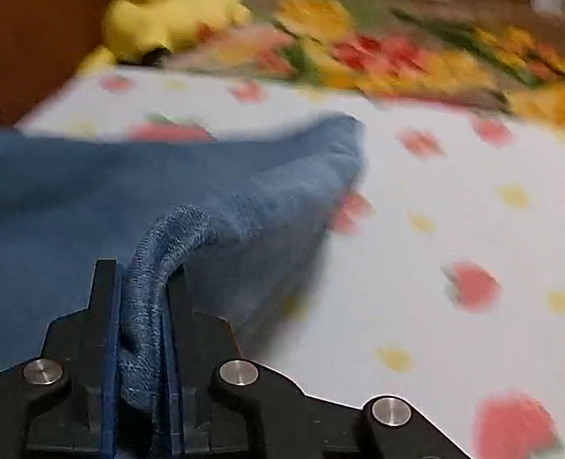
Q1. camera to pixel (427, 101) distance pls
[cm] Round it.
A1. about 110 centimetres

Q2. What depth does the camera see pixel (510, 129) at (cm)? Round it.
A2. about 53 centimetres

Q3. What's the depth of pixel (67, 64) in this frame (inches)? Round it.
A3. about 42 inches

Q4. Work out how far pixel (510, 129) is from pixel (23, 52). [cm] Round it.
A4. about 93 centimetres

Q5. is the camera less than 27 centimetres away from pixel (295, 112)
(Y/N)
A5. N

